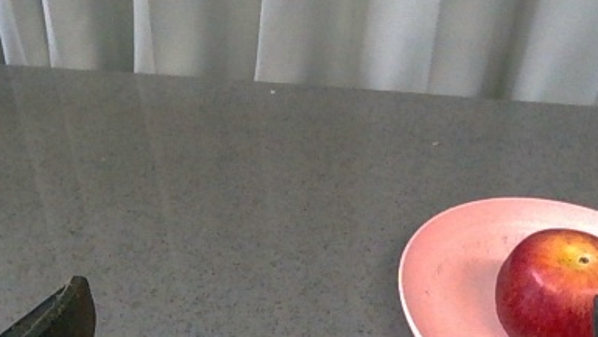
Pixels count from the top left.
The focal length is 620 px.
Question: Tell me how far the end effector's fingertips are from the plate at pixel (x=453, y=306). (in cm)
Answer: 35 centimetres

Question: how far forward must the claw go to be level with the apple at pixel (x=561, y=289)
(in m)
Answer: 0.20 metres

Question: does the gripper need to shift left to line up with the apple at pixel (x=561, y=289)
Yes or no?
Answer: No

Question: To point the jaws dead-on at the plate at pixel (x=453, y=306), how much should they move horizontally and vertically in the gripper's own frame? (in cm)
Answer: Right: 11 centimetres, then down: 22 centimetres

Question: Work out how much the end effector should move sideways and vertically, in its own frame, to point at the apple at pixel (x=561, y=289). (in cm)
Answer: Right: 15 centimetres, then down: 17 centimetres

